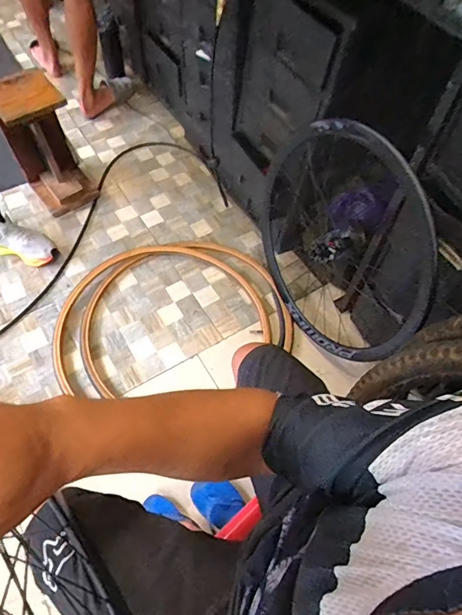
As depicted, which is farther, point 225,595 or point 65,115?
point 65,115

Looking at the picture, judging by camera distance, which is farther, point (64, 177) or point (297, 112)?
point (64, 177)

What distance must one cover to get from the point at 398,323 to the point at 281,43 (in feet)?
2.568

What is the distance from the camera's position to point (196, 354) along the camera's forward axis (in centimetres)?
131.1

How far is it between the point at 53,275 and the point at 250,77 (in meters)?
0.881

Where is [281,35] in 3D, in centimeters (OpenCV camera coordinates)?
(12.8, -69.5, 109.8)

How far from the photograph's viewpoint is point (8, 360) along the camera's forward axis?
4.098 ft

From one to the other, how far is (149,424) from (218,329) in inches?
40.62

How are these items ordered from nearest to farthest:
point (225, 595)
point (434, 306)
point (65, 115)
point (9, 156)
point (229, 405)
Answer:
point (229, 405) → point (225, 595) → point (434, 306) → point (9, 156) → point (65, 115)

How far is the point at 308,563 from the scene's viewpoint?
0.307 metres

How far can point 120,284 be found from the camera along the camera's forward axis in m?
1.415

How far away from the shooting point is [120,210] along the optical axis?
1.594 meters

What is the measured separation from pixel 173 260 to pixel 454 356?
94.6 cm

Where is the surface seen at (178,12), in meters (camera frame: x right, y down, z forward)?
(-0.177, -0.995, 1.452)

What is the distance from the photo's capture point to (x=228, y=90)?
1374 mm

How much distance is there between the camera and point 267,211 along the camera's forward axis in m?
1.452

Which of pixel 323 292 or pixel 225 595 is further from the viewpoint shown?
pixel 323 292

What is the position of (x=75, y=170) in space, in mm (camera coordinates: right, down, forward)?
(-586, -517, 1622)

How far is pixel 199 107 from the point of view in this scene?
1608 mm

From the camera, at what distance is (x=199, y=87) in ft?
5.105

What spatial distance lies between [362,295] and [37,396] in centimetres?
94.0

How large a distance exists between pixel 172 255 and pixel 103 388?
1.615 feet

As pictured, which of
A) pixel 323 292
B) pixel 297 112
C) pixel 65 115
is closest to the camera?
pixel 297 112
